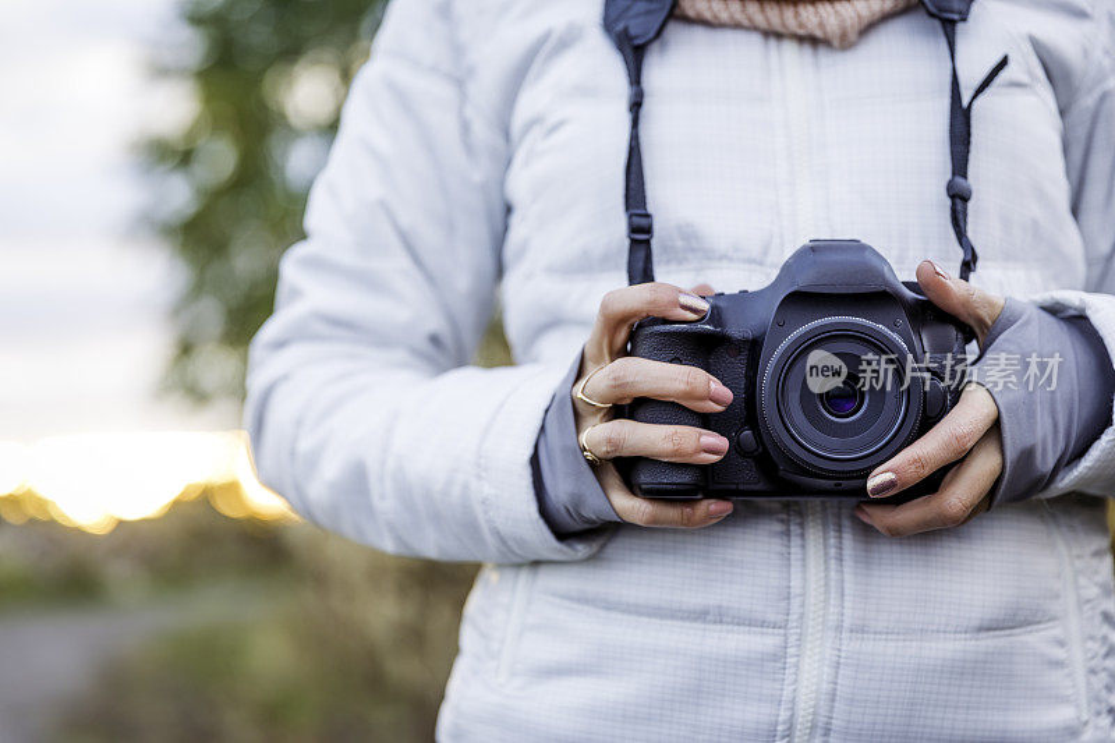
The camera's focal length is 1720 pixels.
**Tell me the distance from the viewpoint to the camera lens @ x=839, y=396.
(a) 40 cm
(b) 75 cm**
b

**Check: the black dslr camera nearer than 40 cm to camera?
(a) No
(b) Yes**
a

**The black dslr camera @ x=807, y=379 from the gray cuff @ x=566, y=470, distance?
(a) 21 cm
(b) 11 cm
(c) 39 cm**
b

